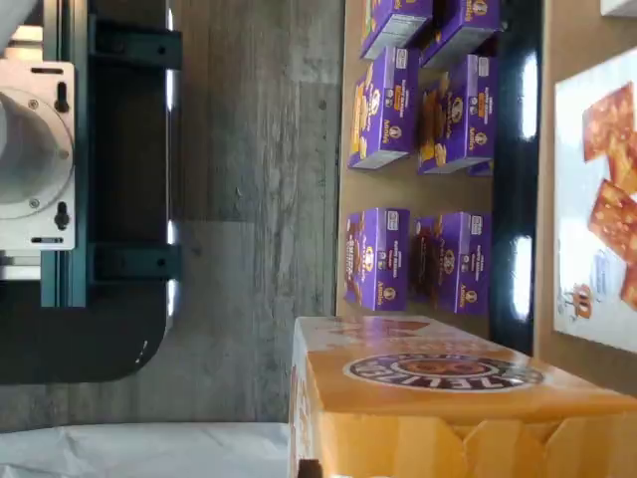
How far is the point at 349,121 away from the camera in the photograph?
0.974 m

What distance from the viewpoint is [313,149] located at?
1.048m

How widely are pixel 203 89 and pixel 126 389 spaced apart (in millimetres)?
517

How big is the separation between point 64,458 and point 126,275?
46.4 centimetres

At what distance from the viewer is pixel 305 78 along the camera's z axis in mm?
1046

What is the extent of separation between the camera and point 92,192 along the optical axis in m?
0.635

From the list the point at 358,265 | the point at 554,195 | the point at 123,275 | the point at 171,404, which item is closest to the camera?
the point at 554,195

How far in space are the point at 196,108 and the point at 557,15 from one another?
76.2cm

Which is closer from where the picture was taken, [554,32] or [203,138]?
[554,32]

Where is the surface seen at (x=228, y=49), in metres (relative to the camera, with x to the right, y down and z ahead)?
(-0.168, -0.341, 1.026)

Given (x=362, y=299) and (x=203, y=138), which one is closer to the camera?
(x=362, y=299)

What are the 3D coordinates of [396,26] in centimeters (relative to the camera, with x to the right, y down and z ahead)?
(9.7, -31.0, 83.8)

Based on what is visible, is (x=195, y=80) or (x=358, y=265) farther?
(x=195, y=80)

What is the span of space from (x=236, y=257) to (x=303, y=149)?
0.721 ft

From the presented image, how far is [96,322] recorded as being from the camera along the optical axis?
67.3cm

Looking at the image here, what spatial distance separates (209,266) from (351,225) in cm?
26.1

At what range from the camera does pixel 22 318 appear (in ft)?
2.158

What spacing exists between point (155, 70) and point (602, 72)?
0.510m

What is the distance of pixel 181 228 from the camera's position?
3.317 ft

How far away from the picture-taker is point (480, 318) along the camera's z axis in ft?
3.107

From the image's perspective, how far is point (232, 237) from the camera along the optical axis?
3.363 feet

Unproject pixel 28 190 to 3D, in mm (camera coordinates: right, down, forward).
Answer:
(-286, -57, 579)

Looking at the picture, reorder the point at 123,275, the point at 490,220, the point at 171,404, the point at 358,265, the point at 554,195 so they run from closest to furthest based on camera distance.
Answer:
the point at 554,195 < the point at 123,275 < the point at 490,220 < the point at 358,265 < the point at 171,404
